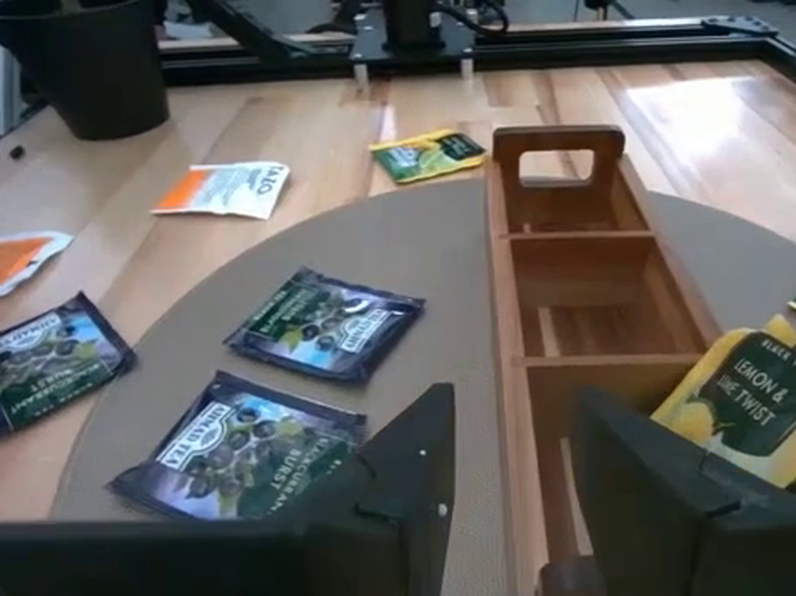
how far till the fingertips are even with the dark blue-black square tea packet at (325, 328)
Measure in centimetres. 15.0 centimetres.
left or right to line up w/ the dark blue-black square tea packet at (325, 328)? Left.
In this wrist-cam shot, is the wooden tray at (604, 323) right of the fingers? Yes.
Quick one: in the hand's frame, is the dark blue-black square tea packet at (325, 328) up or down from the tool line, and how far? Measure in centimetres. 4.6 centimetres down.
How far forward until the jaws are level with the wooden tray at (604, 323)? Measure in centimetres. 14.6 centimetres.
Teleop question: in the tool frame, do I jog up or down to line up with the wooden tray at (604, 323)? Down.
